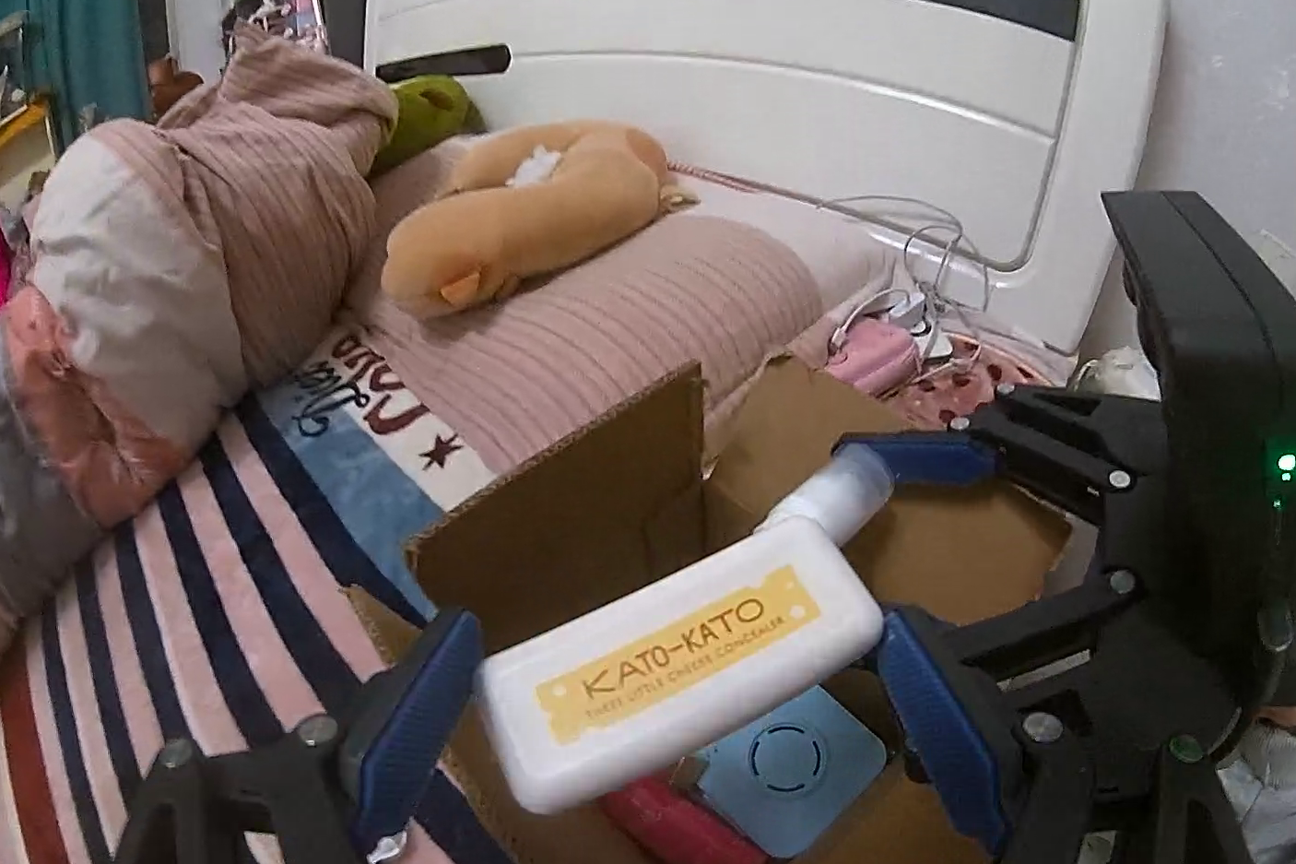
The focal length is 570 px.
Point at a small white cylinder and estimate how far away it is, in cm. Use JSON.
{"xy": [848, 488], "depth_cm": 17.8}
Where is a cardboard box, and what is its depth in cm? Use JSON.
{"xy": [930, 542], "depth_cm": 20.2}
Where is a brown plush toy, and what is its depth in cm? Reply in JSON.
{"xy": [541, 196], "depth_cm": 46.0}
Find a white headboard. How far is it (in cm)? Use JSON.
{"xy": [818, 14], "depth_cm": 46.2}
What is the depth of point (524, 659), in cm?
10.5
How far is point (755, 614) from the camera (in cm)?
11.0
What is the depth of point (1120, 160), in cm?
35.9
